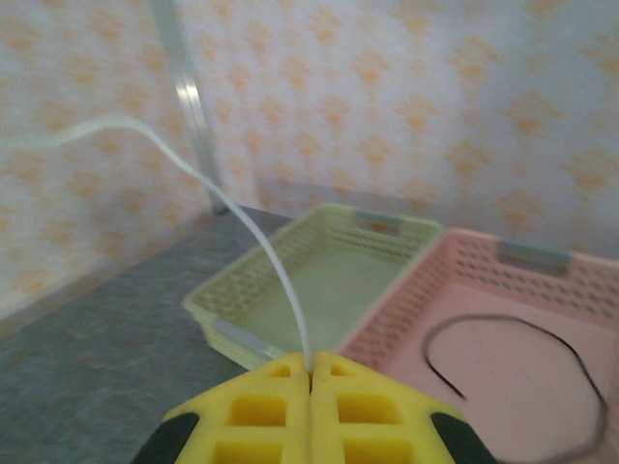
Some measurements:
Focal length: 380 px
Along the viewing direction, how far away is the spot at (504, 415)?
Answer: 35 centimeters
Depth estimate for the spot at (549, 446), please.
Answer: 32 centimeters
Estimate the distance between the camera and the spot at (261, 198).
Answer: 83 centimeters
How far does the spot at (545, 398) lie from the point of view of this shot?
Answer: 36 centimeters
What distance is the spot at (181, 52) from the camera at?
Answer: 76 centimeters
the spot at (139, 85) or the spot at (335, 43) nearer to camera
Answer: the spot at (335, 43)
